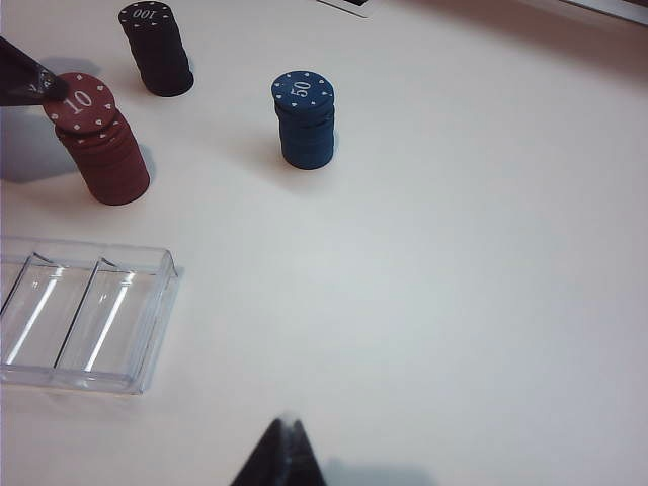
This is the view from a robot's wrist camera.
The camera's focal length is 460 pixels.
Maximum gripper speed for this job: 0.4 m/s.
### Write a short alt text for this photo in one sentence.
Stacks of numbered chips and a clear divided tray sit on a pale tabletop.

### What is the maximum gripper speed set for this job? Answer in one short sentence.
The maximum gripper speed is 0.4 m/s.

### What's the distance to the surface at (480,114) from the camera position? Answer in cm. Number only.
38.2

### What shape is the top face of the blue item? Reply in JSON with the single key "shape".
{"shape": "circle"}

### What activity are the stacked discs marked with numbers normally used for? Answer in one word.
Gambling

